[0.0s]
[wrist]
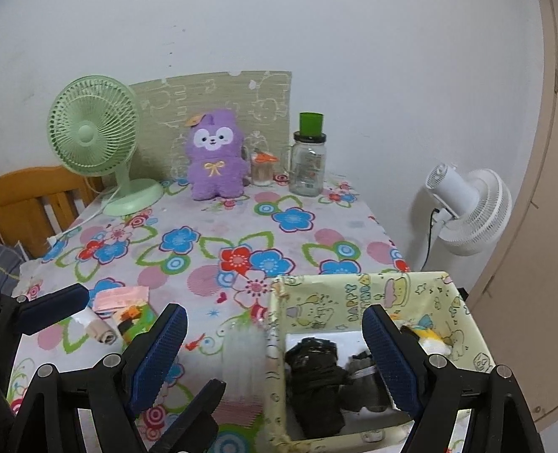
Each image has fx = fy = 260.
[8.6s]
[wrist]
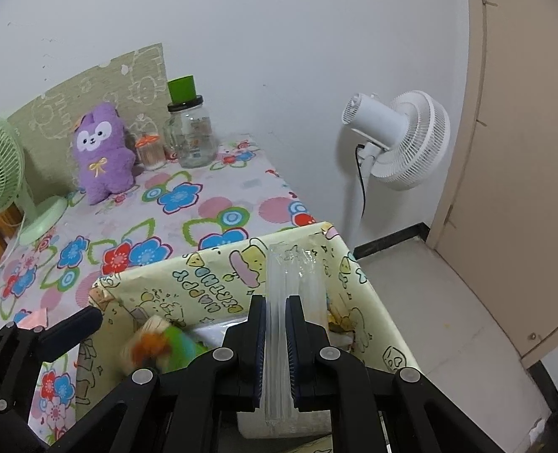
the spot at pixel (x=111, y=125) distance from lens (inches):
17
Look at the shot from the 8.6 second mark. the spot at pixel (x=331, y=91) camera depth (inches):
25
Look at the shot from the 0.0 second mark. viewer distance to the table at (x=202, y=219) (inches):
20
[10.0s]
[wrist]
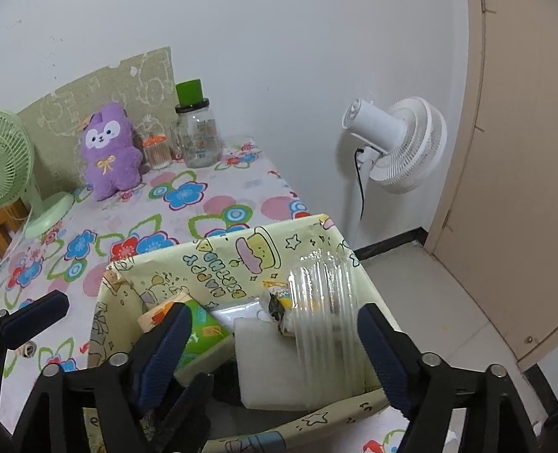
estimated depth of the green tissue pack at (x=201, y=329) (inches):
7
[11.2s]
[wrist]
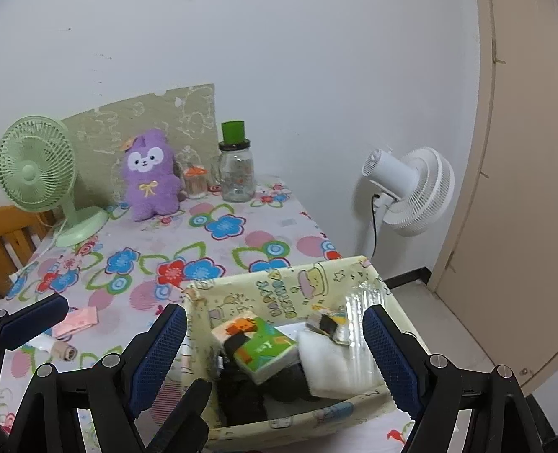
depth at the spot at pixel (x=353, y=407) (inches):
5
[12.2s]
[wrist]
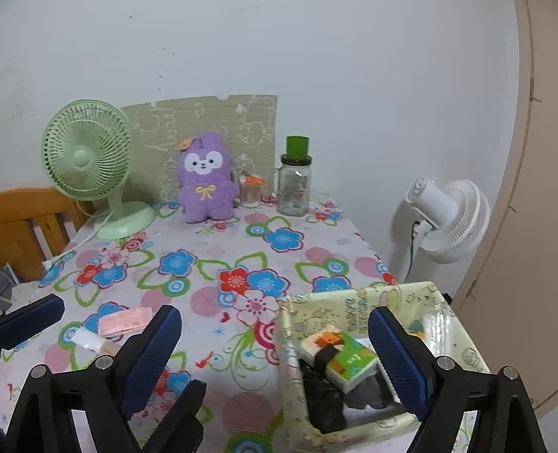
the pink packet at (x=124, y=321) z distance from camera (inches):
12
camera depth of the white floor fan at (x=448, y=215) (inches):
26
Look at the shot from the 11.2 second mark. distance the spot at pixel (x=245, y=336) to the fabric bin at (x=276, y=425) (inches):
4
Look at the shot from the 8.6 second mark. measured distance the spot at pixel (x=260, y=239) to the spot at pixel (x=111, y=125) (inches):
19
